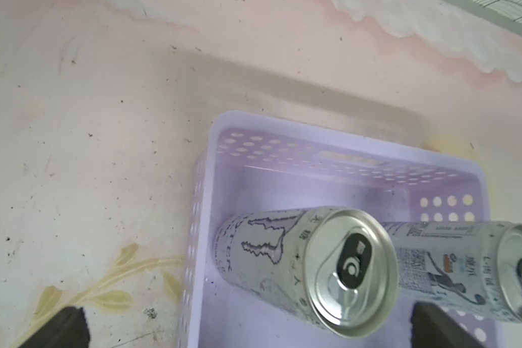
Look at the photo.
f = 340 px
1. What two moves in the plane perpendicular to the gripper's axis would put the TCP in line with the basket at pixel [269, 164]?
right 2.0cm and down 7.5cm
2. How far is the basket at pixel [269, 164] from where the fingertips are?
around 21.5cm
